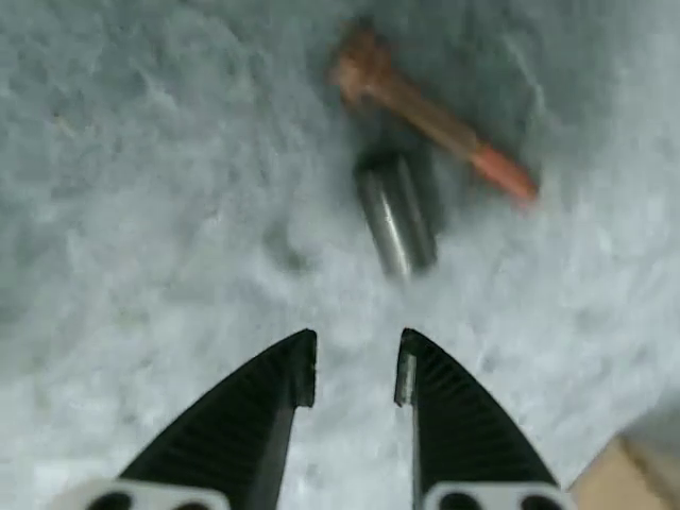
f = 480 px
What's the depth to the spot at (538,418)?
Approx. 19.3 cm.

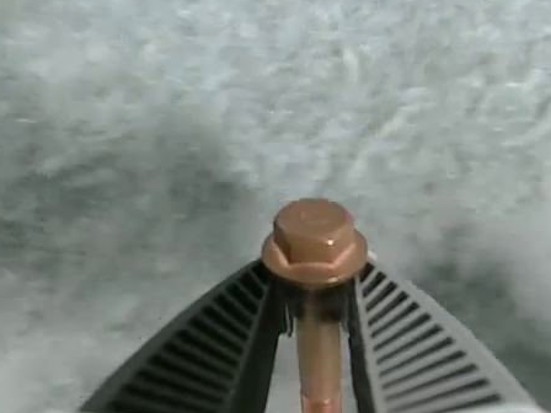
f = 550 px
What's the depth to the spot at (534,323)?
Approx. 17.1 cm.

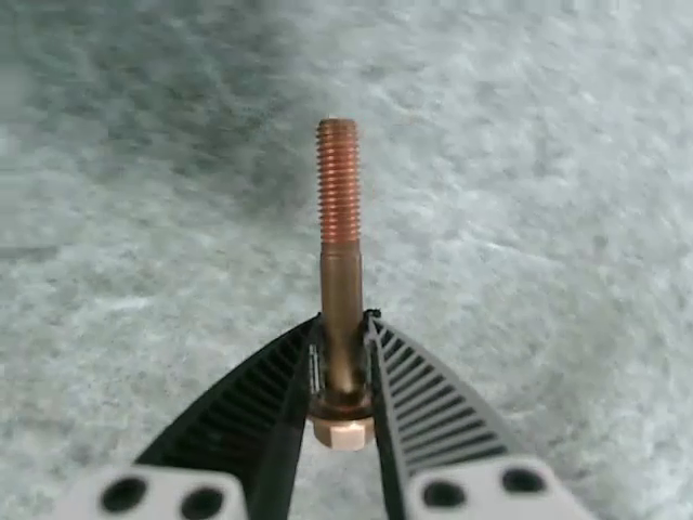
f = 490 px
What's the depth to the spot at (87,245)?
Approx. 14.6 cm.

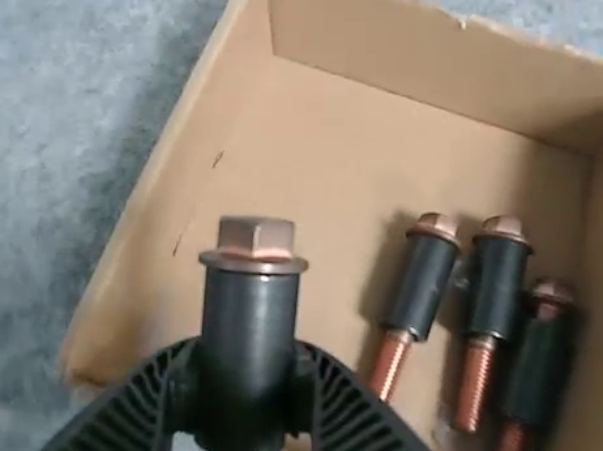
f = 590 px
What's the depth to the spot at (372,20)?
Approx. 21.5 cm.

